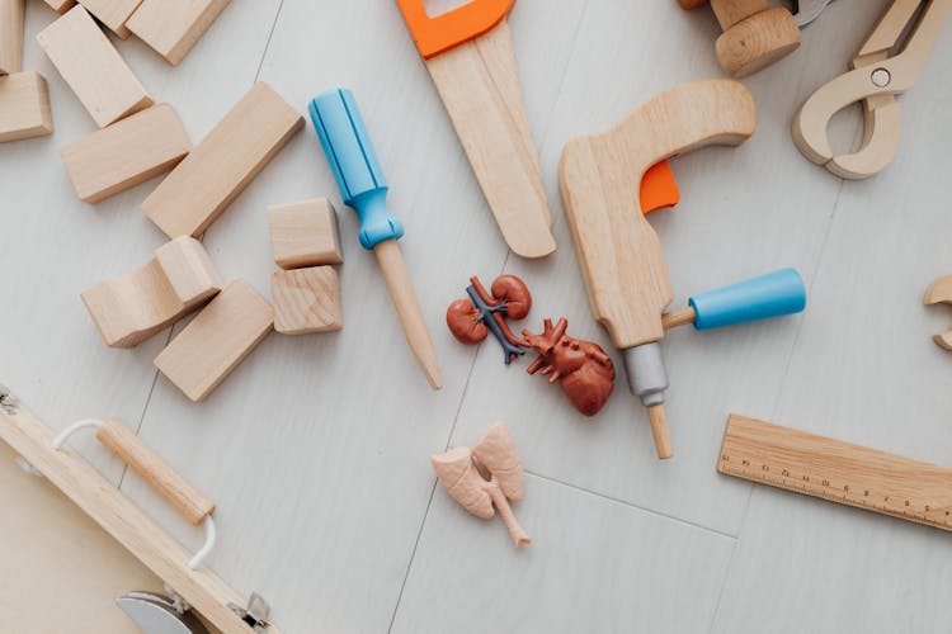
Looking at the wooden building block at column 224, row 162, how wide is it? I need it in m.
=> That'd be about 0.030 m.
Figure out the length of the wooden toy tool at column 632, row 237. I need it in m.
=> 0.167 m or so.
Planning a pinch grasp: is the square wooden block at column 305, row 233 narrower than the 0.06 m finger gap? (Y/N)
=> Y.
Please tell me how long the wooden screwdriver shaft is. I need it in m.
=> Around 0.073 m long.
how wide the wooden toy tool at column 632, row 237 is? I need it in m.
=> About 0.111 m.
The wooden screwdriver shaft — how wide is it in reality? I need it in m.
=> Maybe 0.011 m.
Quick question, how long is the wooden building block at column 224, row 162? I need it in m.
=> Estimated 0.085 m.
How far away does the square wooden block at column 305, row 233 sit from the point where this was shot? I need it in m.
=> I'd say 0.475 m.
